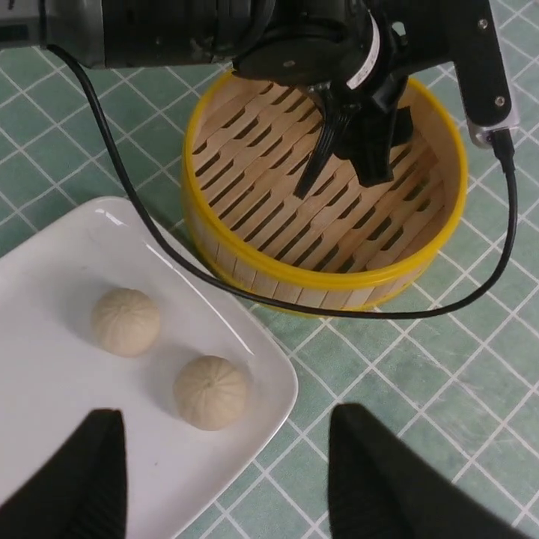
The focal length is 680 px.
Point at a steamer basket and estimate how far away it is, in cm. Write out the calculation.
Location: (332, 249)
Edges: (182, 188), (464, 197)
Apparent span = sqrt((464 - 182)^2 + (197 - 188)^2) = 282 px
Physical span: about 21.7 cm
Depth = focal length * physical span / apparent span = 680 * 21.7 / 282 = 52.3 cm
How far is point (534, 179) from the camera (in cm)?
61.4
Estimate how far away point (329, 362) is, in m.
0.528
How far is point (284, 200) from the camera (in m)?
0.560
